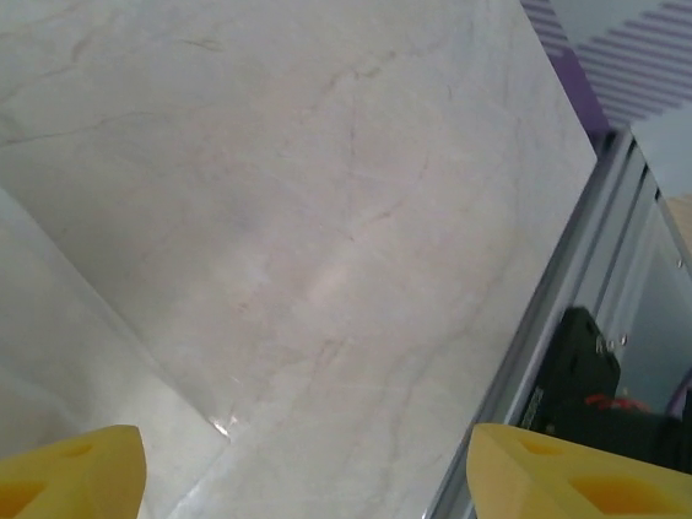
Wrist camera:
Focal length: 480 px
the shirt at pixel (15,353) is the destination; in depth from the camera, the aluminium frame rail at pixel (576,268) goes closer
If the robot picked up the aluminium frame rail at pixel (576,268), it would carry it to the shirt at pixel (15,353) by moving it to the left in the frame.
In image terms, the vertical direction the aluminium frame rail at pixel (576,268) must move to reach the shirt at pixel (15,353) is down.
